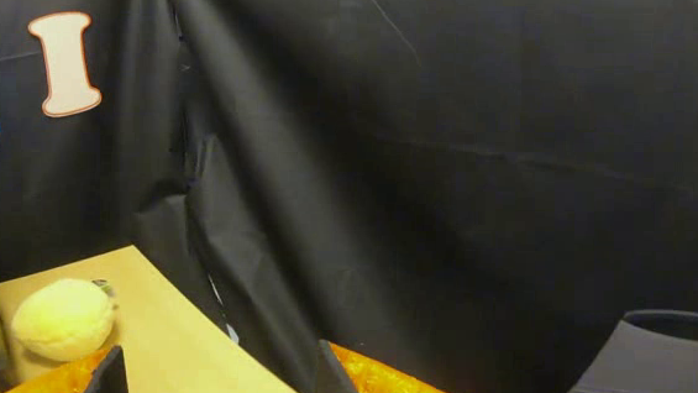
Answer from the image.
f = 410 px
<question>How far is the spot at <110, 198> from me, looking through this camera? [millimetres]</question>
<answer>About 945 mm</answer>
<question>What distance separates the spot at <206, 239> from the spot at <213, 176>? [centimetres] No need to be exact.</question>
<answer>About 19 cm</answer>
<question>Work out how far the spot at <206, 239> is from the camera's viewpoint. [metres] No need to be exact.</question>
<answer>About 0.98 m</answer>
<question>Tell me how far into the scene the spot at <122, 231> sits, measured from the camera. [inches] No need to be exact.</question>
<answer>About 39 in</answer>
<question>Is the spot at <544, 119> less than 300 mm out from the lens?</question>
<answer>No</answer>
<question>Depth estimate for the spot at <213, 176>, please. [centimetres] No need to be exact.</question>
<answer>About 98 cm</answer>
